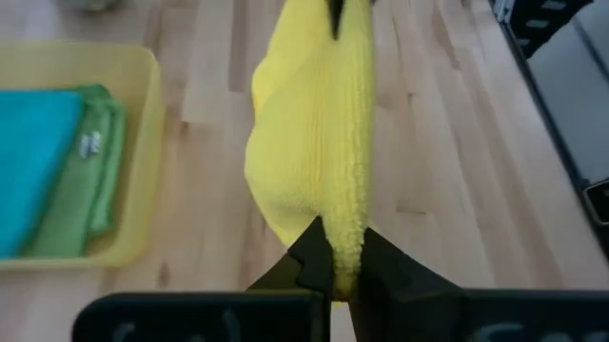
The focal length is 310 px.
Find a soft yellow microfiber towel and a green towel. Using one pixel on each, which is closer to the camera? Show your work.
Soft yellow microfiber towel: pixel (309, 143), depth ≈ 11.6 cm
Green towel: pixel (77, 218), depth ≈ 24.3 cm
Depths: 11.6 < 24.3
Closer to the camera: soft yellow microfiber towel
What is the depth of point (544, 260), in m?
0.314
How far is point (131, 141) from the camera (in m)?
0.291
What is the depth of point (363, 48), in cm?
9.8
